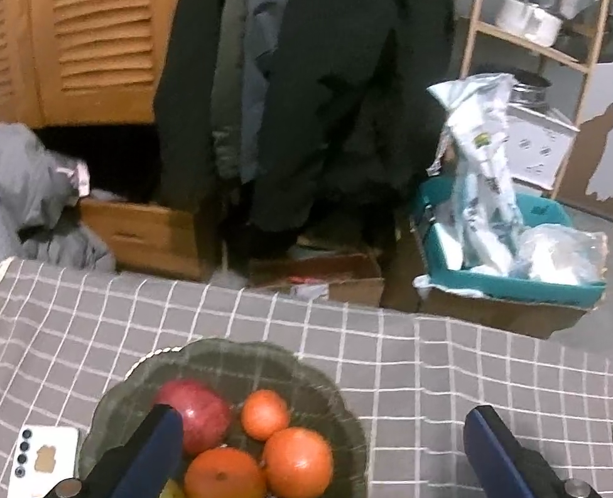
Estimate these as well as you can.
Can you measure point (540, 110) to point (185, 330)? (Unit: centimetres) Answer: 88.7 cm
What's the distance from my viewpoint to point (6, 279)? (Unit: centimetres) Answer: 41.3 cm
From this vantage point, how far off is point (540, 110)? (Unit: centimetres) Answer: 76.1 cm
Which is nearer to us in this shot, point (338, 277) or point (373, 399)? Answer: point (373, 399)
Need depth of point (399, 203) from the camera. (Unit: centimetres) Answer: 68.4 cm
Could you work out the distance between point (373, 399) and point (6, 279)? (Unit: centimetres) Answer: 49.7 cm
